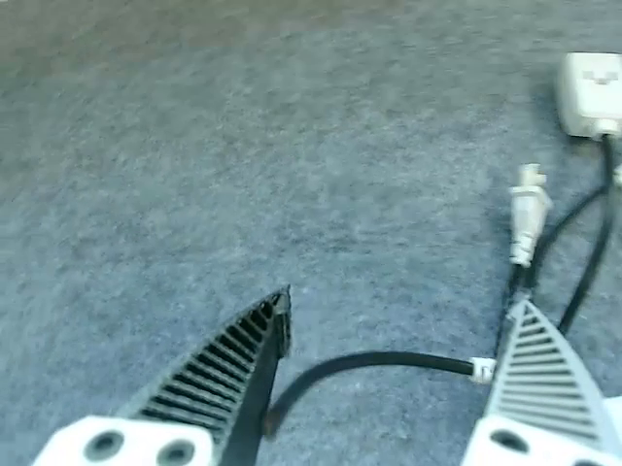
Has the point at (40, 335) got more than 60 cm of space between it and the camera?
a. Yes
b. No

b.

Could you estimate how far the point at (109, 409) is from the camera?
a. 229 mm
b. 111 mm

a.

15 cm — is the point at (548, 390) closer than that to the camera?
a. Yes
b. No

a.

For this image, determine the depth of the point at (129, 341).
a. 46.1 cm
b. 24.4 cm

b.

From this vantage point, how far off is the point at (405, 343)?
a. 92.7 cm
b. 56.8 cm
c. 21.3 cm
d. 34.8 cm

c.

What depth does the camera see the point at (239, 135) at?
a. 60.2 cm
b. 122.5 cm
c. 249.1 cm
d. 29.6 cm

d.

